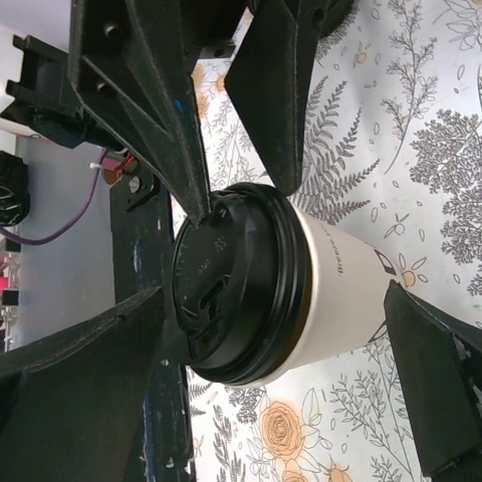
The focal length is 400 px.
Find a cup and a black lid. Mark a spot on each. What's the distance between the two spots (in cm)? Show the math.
Cup: at (276, 291), depth ~ 14.7 cm
Black lid: at (241, 261), depth ~ 14.9 cm
Offset in the image plane ~ 1.7 cm
Depth offset = 14.9 - 14.7 = 0.2 cm
Total distance = sqrt(offset in the image plane**2 + depth offset**2) = sqrt(1.7**2 + 0.2**2) = 1.7 cm
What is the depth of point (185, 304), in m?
0.19
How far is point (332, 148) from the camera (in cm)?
29.0
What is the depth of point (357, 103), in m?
0.28
